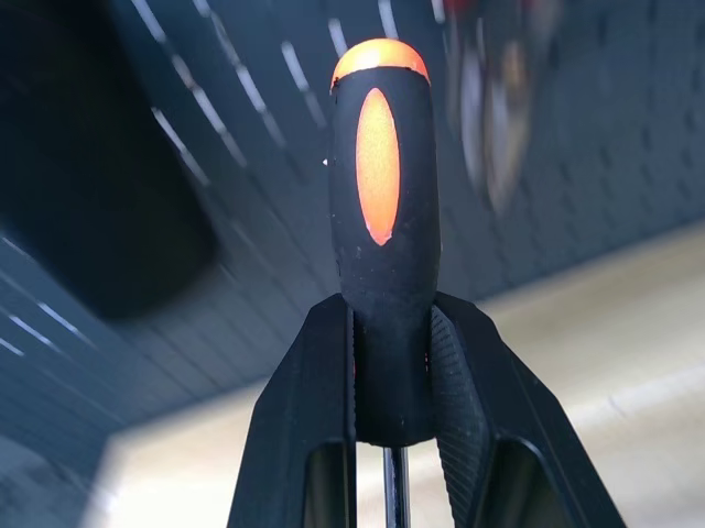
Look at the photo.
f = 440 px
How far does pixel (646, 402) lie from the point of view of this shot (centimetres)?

23.0 cm.

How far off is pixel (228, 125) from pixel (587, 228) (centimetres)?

23.9 cm.

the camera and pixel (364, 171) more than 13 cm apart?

Nope.

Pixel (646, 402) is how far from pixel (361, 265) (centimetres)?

22.6 cm.

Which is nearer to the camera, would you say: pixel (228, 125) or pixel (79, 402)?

Pixel (228, 125).

